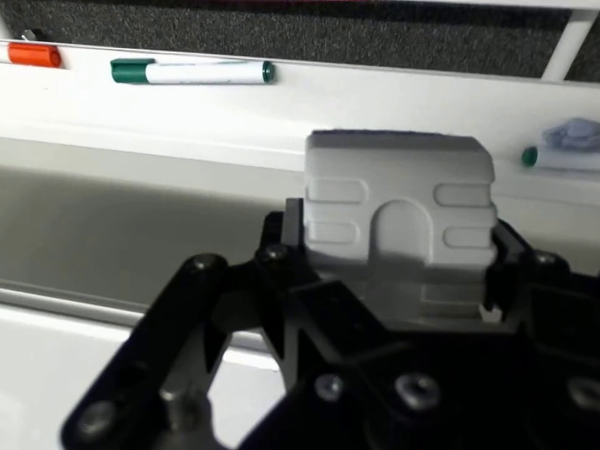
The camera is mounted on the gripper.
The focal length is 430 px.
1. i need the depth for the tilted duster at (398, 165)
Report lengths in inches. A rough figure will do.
5 inches
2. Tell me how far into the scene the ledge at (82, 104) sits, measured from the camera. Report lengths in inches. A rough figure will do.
16 inches
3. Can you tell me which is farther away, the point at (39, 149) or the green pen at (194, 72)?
the point at (39, 149)
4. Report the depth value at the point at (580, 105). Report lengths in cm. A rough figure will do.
34 centimetres
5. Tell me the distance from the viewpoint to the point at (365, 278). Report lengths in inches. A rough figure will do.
6 inches
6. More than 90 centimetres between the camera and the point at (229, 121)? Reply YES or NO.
NO
